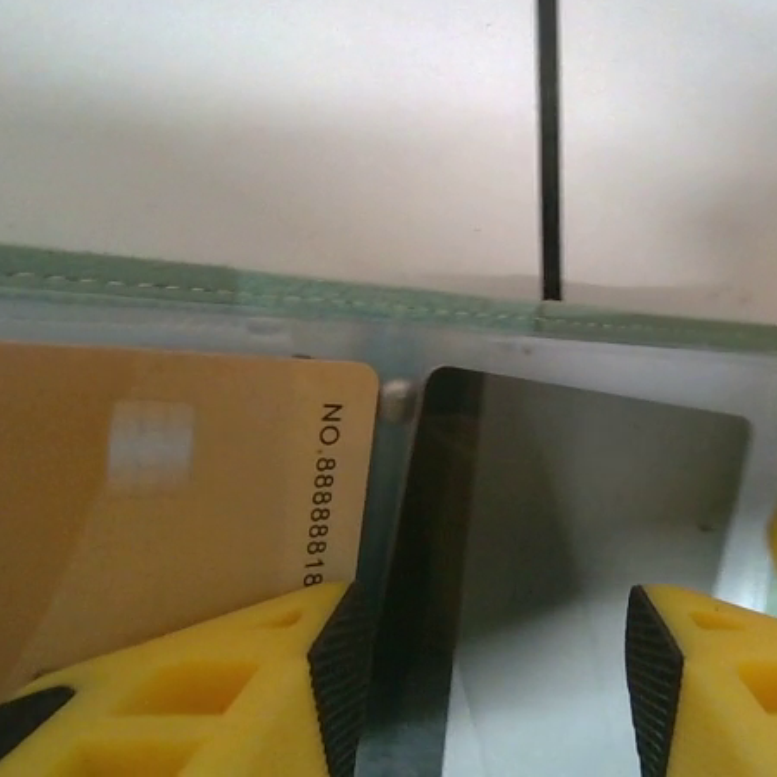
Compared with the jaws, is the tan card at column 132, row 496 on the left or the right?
left
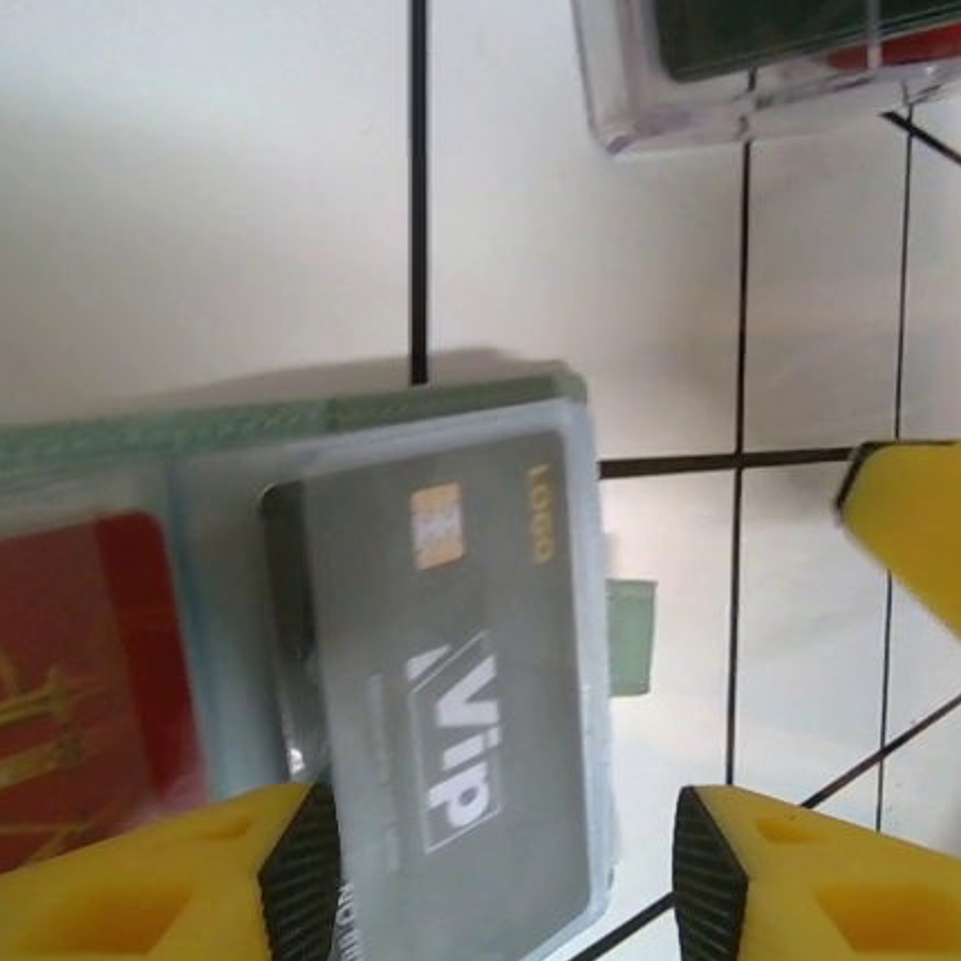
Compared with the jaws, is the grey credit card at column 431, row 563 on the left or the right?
left
